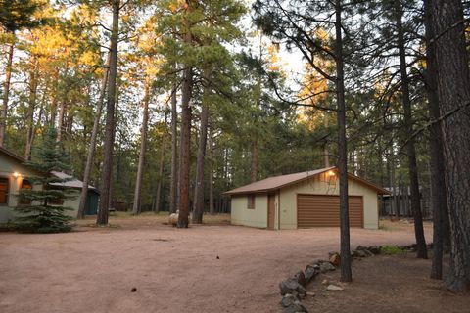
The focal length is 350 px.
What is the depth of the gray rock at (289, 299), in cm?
469.9
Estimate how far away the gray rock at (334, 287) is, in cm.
564.1
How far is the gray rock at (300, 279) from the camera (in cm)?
565.2
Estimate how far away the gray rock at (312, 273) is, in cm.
627.0
